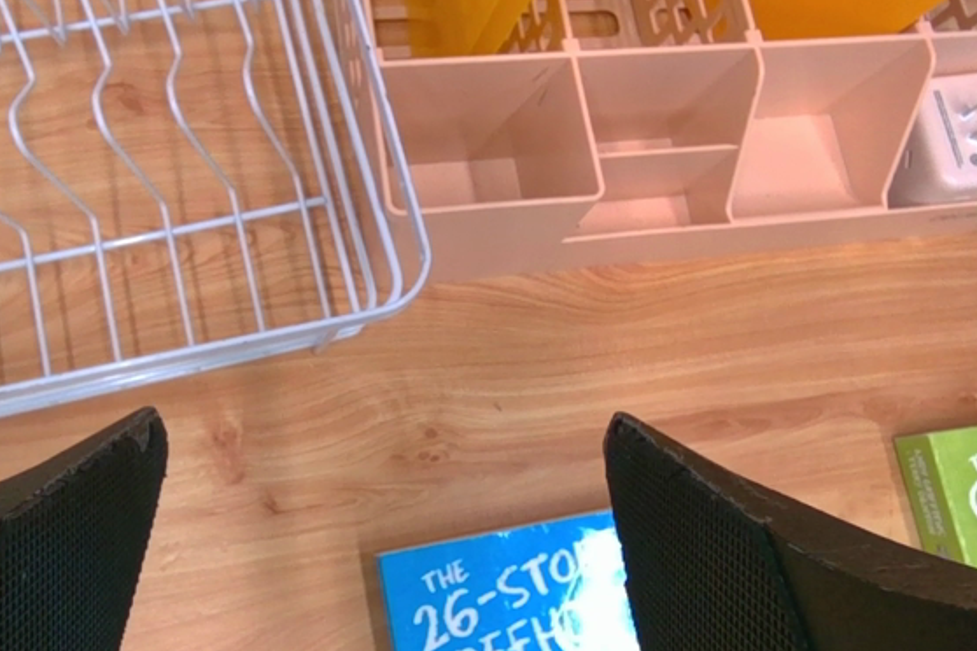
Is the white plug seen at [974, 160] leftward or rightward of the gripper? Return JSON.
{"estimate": "right"}

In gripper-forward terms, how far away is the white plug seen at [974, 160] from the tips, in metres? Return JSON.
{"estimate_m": 0.199}

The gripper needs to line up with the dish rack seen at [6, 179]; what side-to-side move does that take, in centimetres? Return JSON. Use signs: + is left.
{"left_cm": 18.1}

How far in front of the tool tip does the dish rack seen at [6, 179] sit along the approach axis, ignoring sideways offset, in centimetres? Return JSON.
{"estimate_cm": 20.0}

